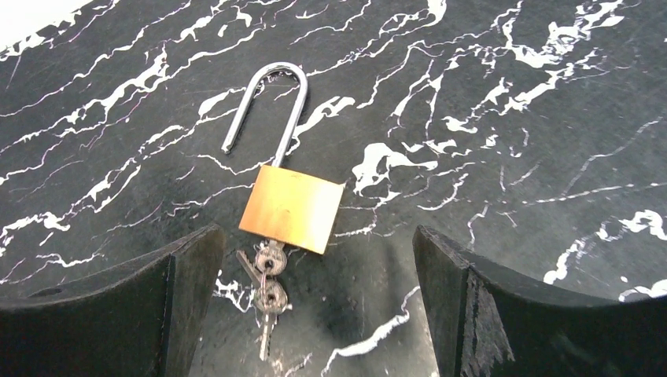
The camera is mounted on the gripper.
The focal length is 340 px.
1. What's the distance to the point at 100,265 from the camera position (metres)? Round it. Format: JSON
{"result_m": 0.23}
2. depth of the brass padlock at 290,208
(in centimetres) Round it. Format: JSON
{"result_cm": 21}
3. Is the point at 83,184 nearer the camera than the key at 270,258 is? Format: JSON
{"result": false}
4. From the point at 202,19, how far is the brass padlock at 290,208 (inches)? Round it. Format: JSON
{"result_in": 7}
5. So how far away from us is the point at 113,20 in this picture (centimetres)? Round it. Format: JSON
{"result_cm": 28}
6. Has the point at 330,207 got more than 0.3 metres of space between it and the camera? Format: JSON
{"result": false}
